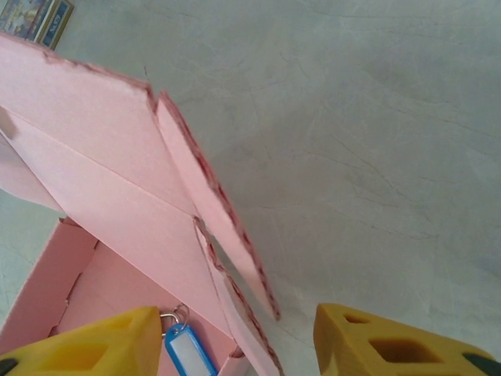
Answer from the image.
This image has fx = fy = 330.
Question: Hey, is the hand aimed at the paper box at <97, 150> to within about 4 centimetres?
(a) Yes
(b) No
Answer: (b)

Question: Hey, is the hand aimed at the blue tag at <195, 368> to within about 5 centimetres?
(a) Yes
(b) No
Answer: (b)

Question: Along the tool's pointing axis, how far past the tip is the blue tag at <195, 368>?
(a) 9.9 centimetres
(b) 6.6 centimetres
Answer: (b)

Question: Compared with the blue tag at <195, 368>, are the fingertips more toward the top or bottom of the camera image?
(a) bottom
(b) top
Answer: (b)

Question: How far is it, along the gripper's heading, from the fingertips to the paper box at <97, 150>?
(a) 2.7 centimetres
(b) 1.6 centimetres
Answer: (b)

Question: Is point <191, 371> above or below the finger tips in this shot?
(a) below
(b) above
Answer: (a)

